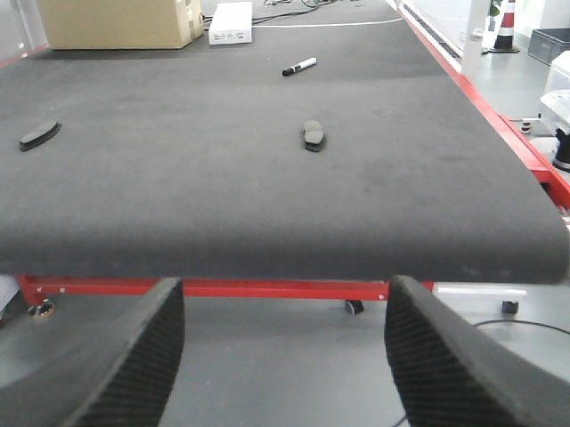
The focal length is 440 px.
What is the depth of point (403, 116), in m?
0.841
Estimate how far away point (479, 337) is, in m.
0.088
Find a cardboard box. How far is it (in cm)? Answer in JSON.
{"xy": [115, 22], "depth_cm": 141.2}
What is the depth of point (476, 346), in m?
0.084
